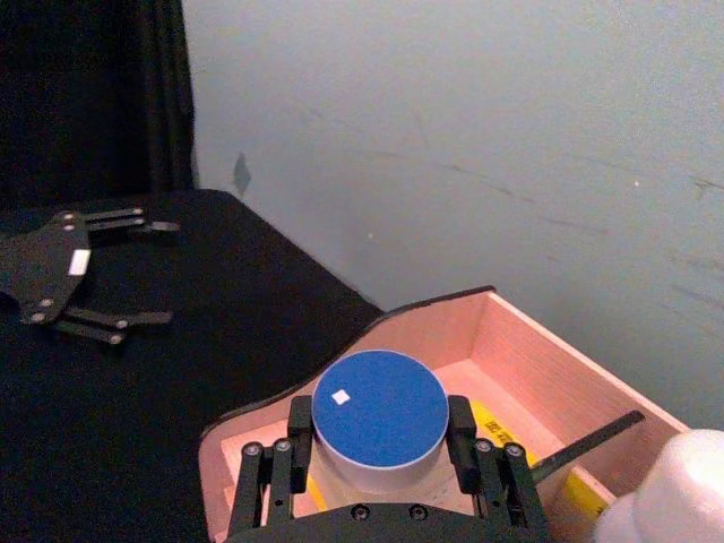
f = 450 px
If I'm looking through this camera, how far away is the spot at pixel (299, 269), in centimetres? 57.1 cm.
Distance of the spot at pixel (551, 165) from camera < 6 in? No.
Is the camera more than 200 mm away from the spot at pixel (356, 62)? Yes.
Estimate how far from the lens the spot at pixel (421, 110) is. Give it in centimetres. 39.0 cm.
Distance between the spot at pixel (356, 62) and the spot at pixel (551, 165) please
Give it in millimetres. 234 mm.
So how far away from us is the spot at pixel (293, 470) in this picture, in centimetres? 13.2 cm.
